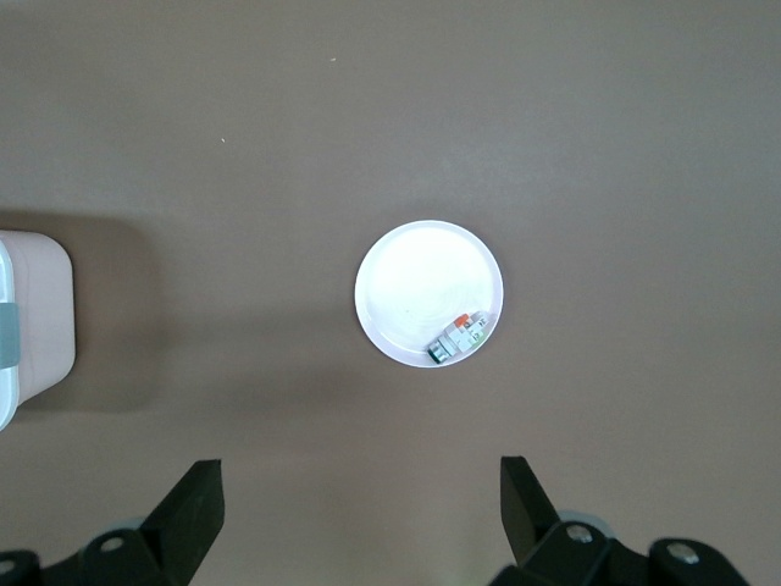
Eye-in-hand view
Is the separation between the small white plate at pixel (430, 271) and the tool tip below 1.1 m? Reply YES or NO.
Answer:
YES
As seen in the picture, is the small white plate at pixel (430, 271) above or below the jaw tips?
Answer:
above
